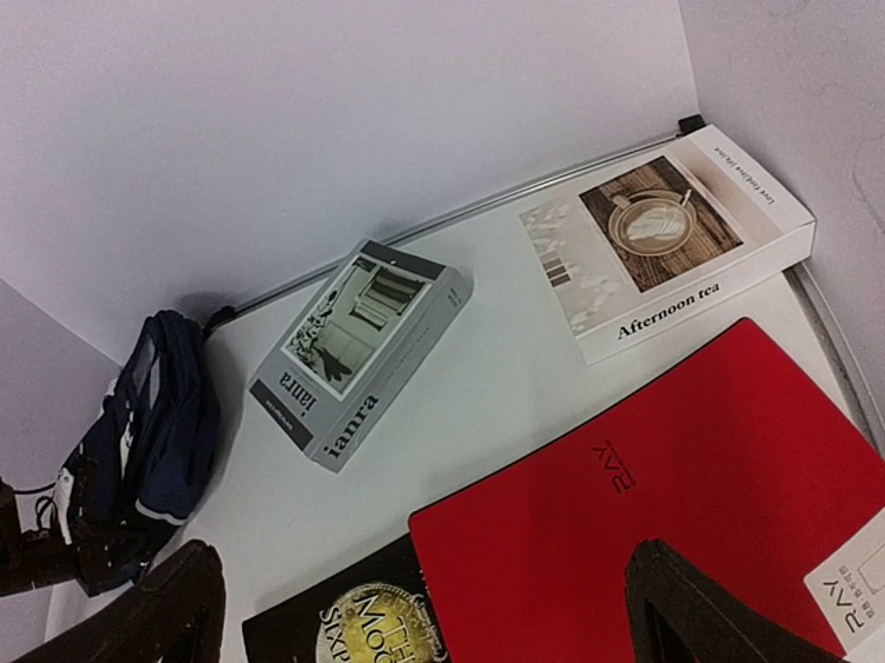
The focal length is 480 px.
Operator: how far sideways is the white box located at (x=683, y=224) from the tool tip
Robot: right by 19.9 cm
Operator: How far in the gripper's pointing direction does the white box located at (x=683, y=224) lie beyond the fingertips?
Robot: ~28.1 cm
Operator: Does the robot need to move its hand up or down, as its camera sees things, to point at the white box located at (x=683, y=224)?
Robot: up
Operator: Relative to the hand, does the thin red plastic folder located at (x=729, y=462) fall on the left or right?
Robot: right
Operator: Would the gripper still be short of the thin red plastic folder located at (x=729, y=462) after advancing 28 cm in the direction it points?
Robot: no
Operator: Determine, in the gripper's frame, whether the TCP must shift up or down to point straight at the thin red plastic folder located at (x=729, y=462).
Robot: down
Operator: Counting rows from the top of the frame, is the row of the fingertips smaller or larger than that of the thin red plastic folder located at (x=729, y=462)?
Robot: larger
